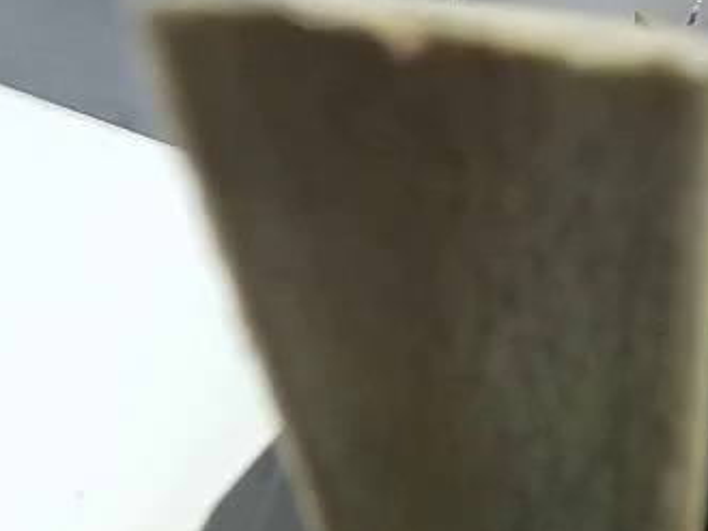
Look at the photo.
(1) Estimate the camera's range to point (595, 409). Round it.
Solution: 5 centimetres
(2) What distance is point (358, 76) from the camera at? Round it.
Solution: 4 centimetres
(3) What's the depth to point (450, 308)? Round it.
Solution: 5 centimetres
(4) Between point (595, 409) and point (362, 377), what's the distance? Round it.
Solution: 2 centimetres
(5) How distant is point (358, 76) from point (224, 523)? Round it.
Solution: 4 centimetres
